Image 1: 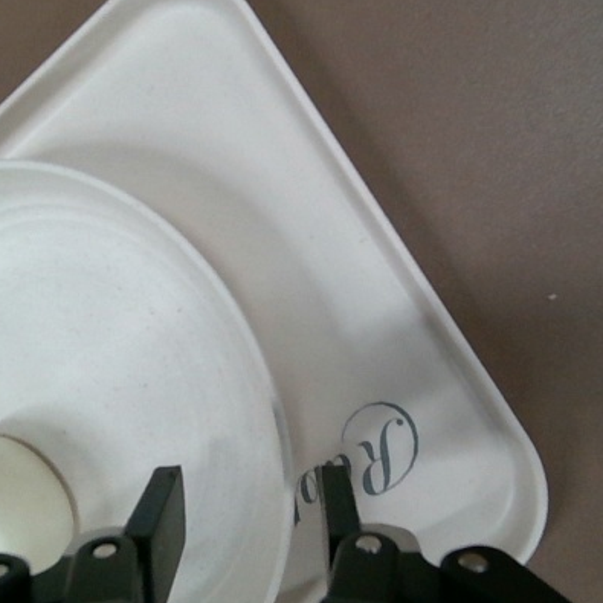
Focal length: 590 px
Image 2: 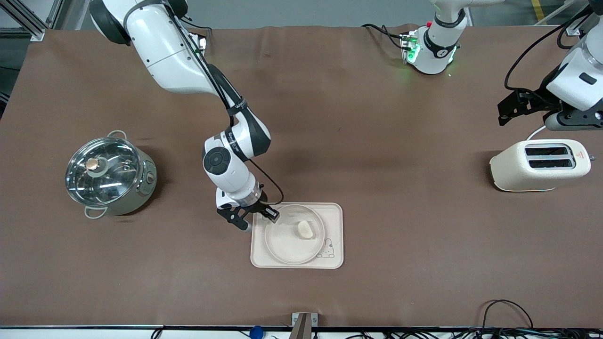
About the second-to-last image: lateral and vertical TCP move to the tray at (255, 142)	0 inches to the right; 4 inches up.
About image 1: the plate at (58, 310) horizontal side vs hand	Left.
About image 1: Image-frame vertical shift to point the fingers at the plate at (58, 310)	Up.
